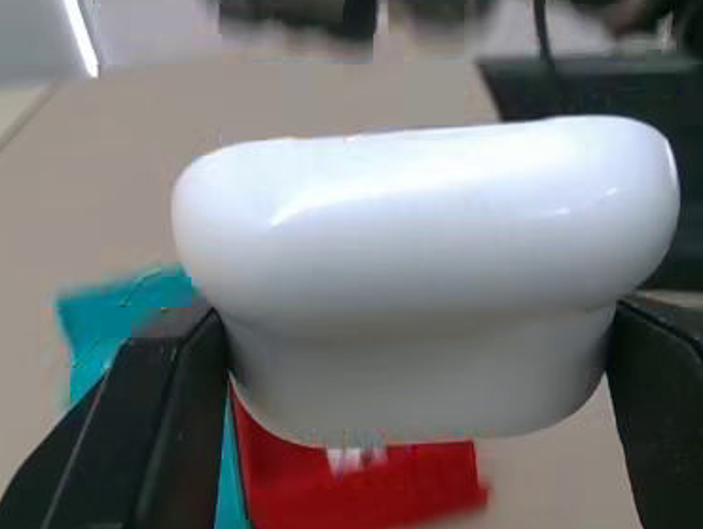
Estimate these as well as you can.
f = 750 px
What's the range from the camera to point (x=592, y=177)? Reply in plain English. The distance between the camera and point (x=592, y=177) comes out to 3.0 in.
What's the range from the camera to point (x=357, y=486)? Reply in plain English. The distance between the camera and point (x=357, y=486) comes out to 8.4 in.
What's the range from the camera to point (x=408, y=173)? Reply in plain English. The distance between the camera and point (x=408, y=173) comes out to 3.1 in.
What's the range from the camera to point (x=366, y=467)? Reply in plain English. The distance between the camera and point (x=366, y=467) comes out to 8.4 in.
